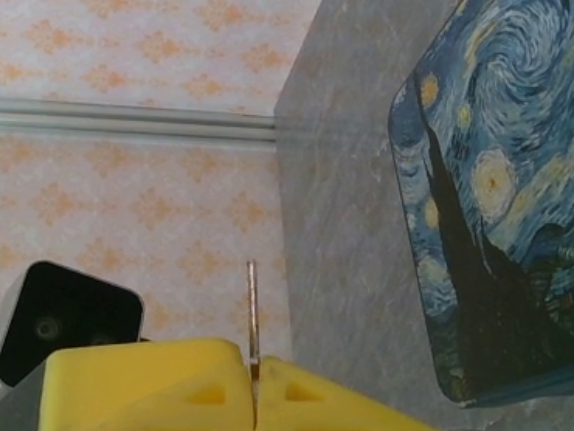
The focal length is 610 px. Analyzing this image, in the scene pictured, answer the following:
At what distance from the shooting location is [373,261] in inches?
18.68

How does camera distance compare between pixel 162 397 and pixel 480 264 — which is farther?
pixel 480 264

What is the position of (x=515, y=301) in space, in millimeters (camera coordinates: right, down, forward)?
(67, 25, 184)

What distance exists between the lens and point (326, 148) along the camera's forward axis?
585 millimetres

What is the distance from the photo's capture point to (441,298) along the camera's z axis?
22.6 cm

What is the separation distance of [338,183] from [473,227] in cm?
35.0

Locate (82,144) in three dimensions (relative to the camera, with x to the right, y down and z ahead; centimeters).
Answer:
(-27.3, -9.4, 79.4)

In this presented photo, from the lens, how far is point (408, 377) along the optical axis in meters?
0.414

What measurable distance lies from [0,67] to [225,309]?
0.402 m

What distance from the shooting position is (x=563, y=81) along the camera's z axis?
0.163m

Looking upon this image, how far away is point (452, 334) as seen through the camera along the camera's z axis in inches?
8.61

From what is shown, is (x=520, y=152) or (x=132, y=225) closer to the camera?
(x=520, y=152)

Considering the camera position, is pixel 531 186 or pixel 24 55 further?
pixel 24 55

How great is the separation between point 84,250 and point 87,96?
201mm

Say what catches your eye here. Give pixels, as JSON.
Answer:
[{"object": "key", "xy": [253, 310]}]

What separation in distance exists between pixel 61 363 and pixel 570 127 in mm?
136

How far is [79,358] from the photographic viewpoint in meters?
0.114

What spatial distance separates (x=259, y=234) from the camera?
0.806 meters
